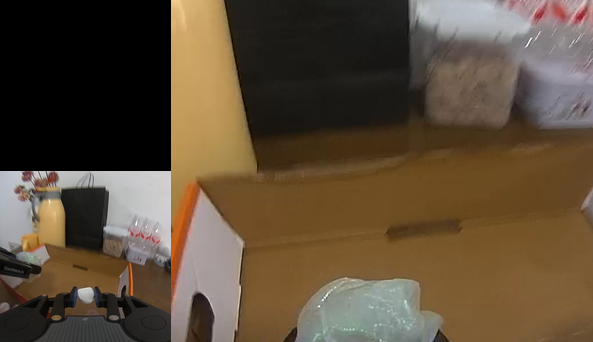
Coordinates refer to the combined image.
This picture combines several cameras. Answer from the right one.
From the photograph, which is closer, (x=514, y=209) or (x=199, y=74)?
(x=199, y=74)

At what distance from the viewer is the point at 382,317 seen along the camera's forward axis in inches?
4.74

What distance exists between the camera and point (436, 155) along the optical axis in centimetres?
30.5

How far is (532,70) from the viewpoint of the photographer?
480mm

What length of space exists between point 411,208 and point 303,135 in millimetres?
207

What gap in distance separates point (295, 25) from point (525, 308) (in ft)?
1.12

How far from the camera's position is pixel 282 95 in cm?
45.9

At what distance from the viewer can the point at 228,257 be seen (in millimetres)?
286

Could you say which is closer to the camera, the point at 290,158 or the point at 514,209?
the point at 514,209

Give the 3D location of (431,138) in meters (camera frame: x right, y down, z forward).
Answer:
(0.055, -0.037, 0.472)

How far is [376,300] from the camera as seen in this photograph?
0.414 feet

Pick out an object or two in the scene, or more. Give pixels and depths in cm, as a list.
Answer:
- open cardboard box [485,217]: 34.5 cm

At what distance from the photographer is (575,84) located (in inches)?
18.35

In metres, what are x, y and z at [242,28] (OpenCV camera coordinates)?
(-0.144, -0.154, 0.418)

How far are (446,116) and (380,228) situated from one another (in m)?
0.20

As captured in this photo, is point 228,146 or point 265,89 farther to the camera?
point 265,89

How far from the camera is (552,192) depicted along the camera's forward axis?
33.9 cm

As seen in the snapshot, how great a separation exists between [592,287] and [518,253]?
0.209 ft
